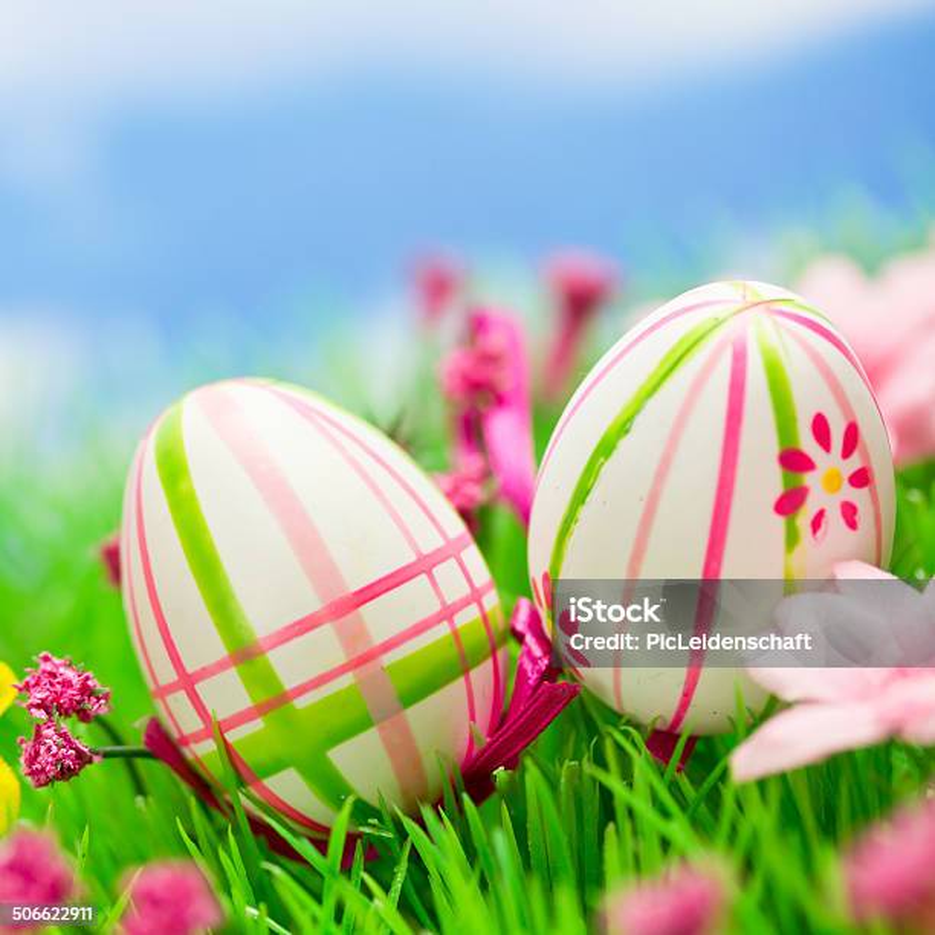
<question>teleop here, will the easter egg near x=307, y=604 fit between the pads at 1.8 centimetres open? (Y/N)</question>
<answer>N.</answer>
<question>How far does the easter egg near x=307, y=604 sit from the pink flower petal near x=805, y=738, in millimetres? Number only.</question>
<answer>68</answer>
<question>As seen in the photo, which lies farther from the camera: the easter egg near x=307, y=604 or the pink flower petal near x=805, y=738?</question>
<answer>easter egg</answer>
